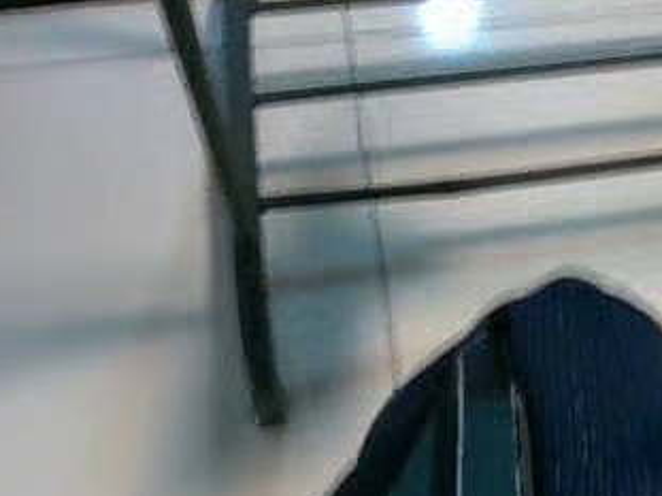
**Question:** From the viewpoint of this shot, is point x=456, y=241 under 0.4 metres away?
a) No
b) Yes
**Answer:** a) No

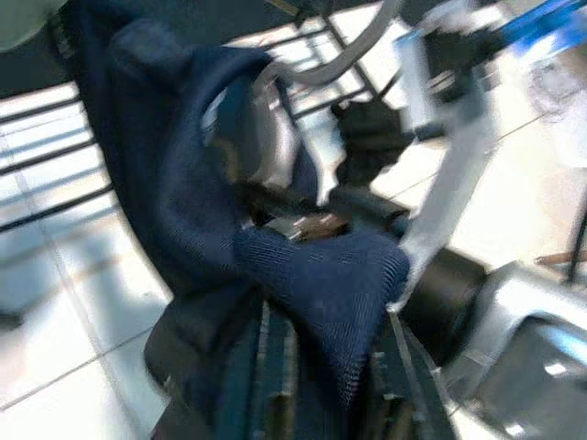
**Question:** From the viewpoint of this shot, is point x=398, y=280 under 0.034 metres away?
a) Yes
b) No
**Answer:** b) No

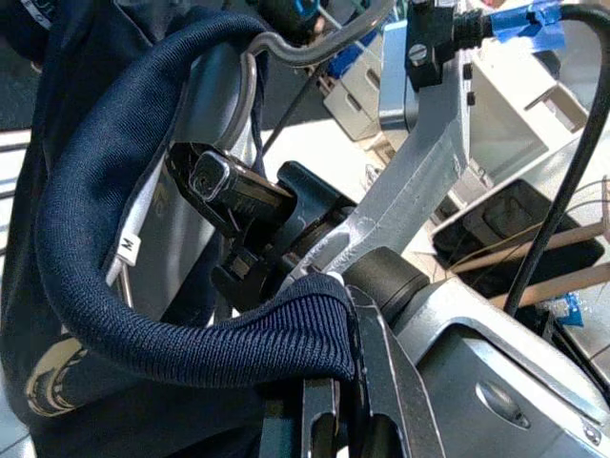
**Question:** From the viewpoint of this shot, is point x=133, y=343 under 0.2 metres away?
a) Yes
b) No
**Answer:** a) Yes

